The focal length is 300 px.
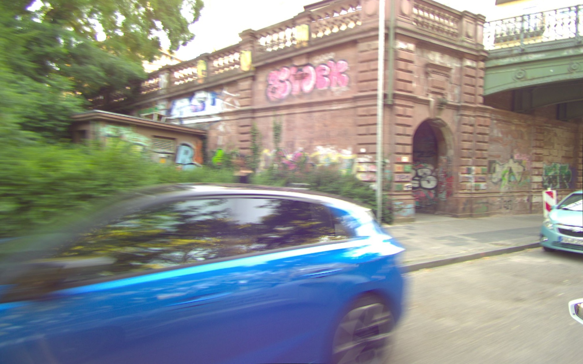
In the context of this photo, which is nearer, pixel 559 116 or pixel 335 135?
pixel 335 135

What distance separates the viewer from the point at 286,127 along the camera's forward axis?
11.9 meters

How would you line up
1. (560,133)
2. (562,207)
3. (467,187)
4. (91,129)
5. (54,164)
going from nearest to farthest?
(54,164) → (562,207) → (91,129) → (467,187) → (560,133)

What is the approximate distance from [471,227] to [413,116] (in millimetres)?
4110

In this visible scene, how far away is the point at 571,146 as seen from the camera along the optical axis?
51.7ft

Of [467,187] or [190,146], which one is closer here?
[467,187]

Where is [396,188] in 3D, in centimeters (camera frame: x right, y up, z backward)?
(355, -14, -1031)

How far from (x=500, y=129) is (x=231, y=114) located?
11.7 m

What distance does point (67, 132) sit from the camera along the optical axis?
11.2m

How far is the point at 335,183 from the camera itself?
32.4 feet

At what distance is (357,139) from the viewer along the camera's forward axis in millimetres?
10393

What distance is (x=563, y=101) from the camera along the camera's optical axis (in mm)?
16080

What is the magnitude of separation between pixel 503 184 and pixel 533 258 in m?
8.17

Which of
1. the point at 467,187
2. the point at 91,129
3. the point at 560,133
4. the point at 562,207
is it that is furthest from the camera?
the point at 560,133

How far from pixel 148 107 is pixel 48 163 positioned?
430 inches

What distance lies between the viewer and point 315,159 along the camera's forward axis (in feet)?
37.3

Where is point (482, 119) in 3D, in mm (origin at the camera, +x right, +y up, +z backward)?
(7558, 2482, -12003)

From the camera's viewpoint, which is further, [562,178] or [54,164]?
[562,178]

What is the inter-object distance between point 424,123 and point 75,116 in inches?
527

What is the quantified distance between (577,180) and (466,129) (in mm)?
9649

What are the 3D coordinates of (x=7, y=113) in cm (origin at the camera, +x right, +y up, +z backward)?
(-653, 155, -681)

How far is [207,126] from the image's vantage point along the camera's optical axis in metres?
13.9

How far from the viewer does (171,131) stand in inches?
497
